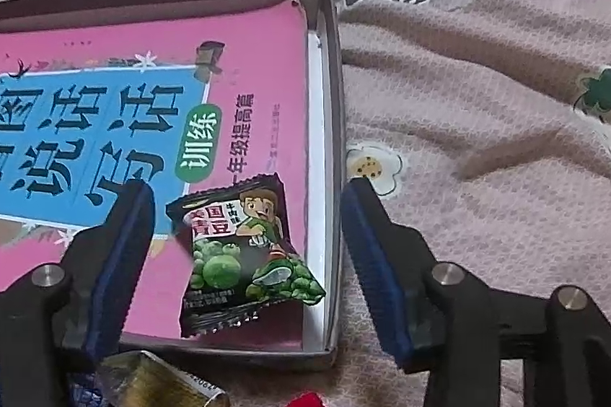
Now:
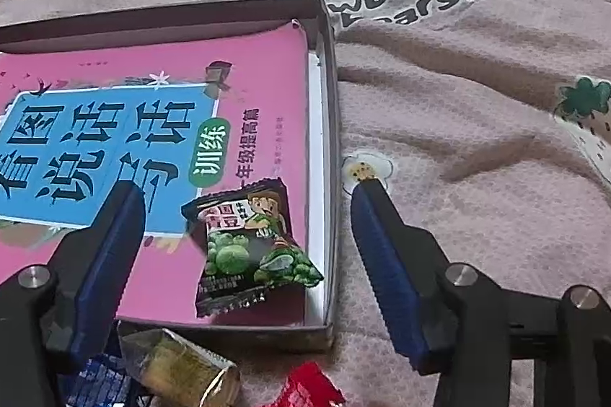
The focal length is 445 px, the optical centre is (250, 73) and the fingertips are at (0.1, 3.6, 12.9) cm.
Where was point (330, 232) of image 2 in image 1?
[333, 237]
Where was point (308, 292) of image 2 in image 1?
[307, 310]
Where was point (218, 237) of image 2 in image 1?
[206, 245]
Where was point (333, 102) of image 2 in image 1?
[336, 88]
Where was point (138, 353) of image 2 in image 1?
[114, 378]
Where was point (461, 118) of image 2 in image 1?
[477, 109]
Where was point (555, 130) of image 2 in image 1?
[577, 126]
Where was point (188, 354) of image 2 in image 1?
[171, 381]
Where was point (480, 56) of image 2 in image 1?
[497, 41]
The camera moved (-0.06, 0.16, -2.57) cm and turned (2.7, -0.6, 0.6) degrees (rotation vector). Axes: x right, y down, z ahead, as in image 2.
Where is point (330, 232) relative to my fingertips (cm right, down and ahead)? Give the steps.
Same point in image 1: (333, 237)
Lens distortion: small
Corrected for the turn = (333, 237) rotated by (-2.7, 0.6, -0.6) degrees = (341, 261)
Shift in y = 261 - 232 = 29 px
Pixels from centre = 261 - 73 = 188 px
Depth = (focal length * move down - pixels from centre * move ahead) / shift = (445 * 0.16 - 188 * (-2.57)) / 29 = (71.2 - (-483.16)) / 29 = 554.36 / 29 = 19.1 cm
Right of the camera ~ 3.6 cm
Down from the camera ~ 7.2 cm
Offset = (right, down, depth) - fingertips = (3.6, 7.2, 19.1) - (0.1, 3.6, 12.9) = (3.5, 3.6, 6.2) cm
Between the fingers? no
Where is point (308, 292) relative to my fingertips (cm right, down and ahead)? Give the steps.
Same point in image 1: (307, 310)
Lens distortion: significant, but it mostly cancels in the depth
Corrected for the turn = (307, 310) rotated by (-2.7, 0.6, -0.6) degrees = (316, 337)
Shift in y = 337 - 292 = 45 px
Pixels from centre = 337 - 73 = 264 px
Depth = (focal length * move down - pixels from centre * move ahead) / shift = (445 * 0.16 - 264 * (-2.57)) / 45 = (71.2 - (-678.48)) / 45 = 749.68 / 45 = 16.7 cm
Right of the camera ~ 2.4 cm
Down from the camera ~ 9.1 cm
Offset = (right, down, depth) - fingertips = (2.4, 9.1, 16.7) - (0.1, 3.6, 12.9) = (2.3, 5.5, 3.8) cm
Between the fingers? no
